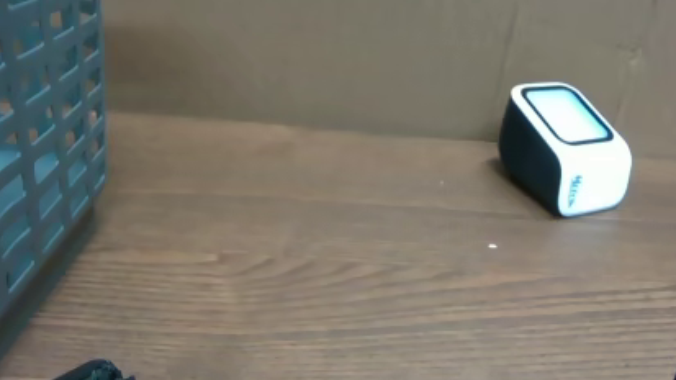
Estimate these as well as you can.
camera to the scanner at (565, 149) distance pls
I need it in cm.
46.1 cm.

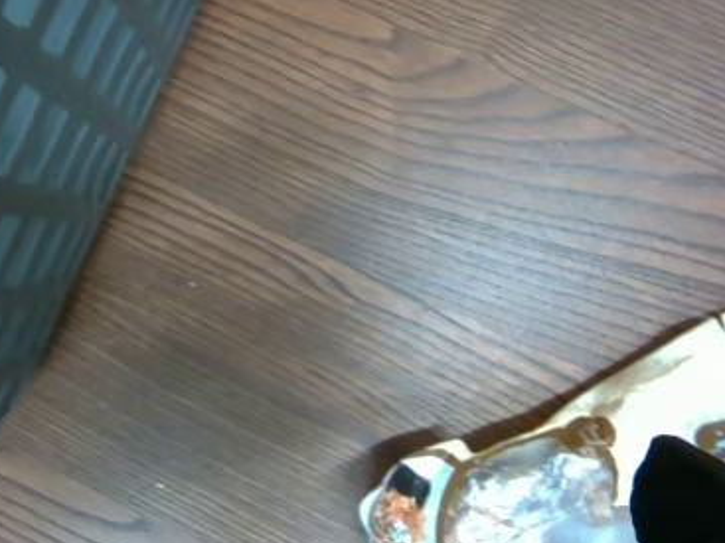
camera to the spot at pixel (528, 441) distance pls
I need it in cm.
32.9 cm.

